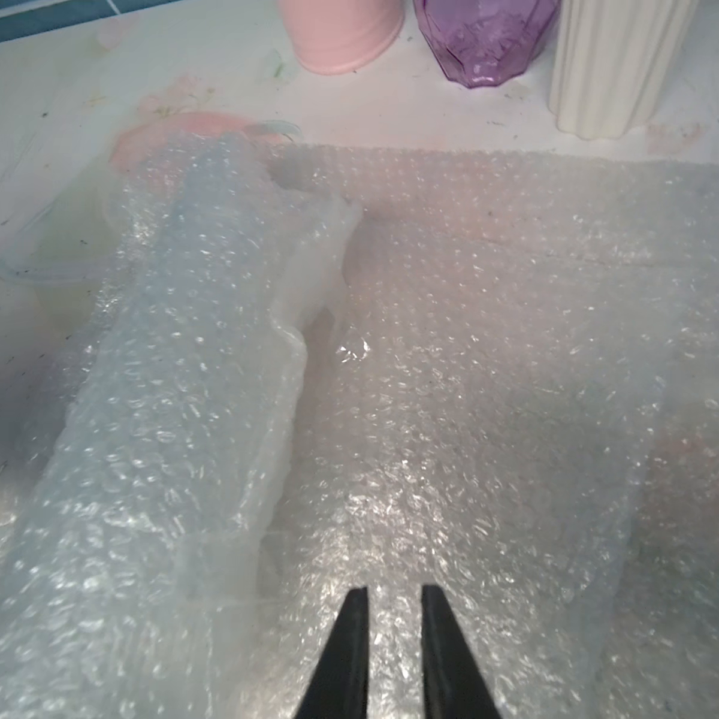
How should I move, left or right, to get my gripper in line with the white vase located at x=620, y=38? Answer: Right, that's it.
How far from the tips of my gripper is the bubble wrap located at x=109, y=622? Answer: It's 9.7 centimetres.
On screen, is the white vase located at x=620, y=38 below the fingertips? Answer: No.
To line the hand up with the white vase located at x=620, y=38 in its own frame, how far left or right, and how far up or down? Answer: Go 11.0 centimetres to the right and 13.4 centimetres up.
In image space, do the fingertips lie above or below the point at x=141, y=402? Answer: In the picture, the fingertips are below the point at x=141, y=402.
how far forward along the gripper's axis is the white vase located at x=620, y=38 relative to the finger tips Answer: Something like 17.4 centimetres.
